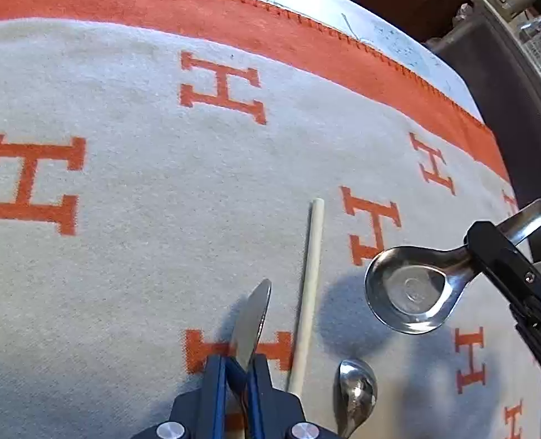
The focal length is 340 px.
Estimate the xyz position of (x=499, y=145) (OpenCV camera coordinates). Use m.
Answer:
(0.542, -0.198, 0.668)

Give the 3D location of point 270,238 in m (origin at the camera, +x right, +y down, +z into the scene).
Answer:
(0.000, 0.009, 0.153)

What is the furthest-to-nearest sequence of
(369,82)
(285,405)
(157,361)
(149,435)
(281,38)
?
(369,82) > (281,38) > (157,361) > (285,405) > (149,435)

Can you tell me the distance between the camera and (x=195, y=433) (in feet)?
0.233

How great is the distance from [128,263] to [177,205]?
0.032m

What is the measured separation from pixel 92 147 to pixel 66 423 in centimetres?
11.1

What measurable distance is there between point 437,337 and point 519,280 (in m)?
0.081

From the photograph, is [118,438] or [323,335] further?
[323,335]

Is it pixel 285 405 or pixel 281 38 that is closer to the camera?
pixel 285 405

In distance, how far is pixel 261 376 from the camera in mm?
100

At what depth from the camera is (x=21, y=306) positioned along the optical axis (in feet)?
0.311

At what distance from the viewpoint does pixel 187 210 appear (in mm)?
140

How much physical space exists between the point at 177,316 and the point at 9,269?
6.8 centimetres

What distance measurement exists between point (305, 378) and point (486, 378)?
0.176m

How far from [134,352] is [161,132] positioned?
0.316ft

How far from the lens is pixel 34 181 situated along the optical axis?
11.3 cm

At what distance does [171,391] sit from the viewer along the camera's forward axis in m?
0.109

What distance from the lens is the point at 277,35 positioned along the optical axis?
0.727ft

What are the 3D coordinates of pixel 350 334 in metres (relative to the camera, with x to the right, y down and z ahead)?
(0.040, 0.054, 0.156)

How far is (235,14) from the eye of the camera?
21.3cm

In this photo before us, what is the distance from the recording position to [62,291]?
0.104m

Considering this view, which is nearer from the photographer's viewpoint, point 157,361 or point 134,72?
point 157,361

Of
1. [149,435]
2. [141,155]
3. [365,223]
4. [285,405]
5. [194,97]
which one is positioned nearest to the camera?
[149,435]
